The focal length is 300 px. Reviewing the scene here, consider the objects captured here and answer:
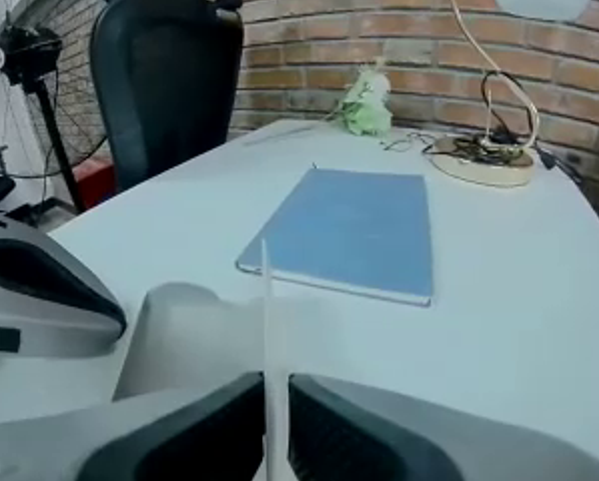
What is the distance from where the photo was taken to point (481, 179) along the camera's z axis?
36.2cm

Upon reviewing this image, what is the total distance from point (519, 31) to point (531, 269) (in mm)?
534

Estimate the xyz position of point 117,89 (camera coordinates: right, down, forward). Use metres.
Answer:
(-0.233, -0.194, 0.328)

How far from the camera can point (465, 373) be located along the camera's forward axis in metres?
0.157

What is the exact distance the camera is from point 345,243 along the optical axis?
0.257m

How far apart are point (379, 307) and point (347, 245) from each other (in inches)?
2.62

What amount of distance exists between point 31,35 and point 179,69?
0.670m

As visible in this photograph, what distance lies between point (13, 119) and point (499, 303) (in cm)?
297.2

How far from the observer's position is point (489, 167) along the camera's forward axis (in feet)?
1.158

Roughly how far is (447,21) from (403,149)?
0.314 metres

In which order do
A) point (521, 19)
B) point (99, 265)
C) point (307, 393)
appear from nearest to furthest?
1. point (307, 393)
2. point (99, 265)
3. point (521, 19)

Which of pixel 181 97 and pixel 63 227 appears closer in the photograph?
pixel 63 227

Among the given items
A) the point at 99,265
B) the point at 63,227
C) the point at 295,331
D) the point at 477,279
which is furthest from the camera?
the point at 63,227

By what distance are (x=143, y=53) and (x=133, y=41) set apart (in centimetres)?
2.6

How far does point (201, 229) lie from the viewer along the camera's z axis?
30.1cm

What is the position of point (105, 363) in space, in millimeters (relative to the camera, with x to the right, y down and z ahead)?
(-124, 81, 169)

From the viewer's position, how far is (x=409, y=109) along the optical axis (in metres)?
0.632

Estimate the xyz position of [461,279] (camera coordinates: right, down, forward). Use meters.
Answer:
(0.126, 0.031, 0.222)

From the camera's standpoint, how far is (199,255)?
0.862 ft

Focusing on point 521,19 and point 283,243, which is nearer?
point 283,243

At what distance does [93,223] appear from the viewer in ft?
1.078

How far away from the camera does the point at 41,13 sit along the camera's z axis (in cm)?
107.1

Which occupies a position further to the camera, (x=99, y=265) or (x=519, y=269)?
(x=99, y=265)
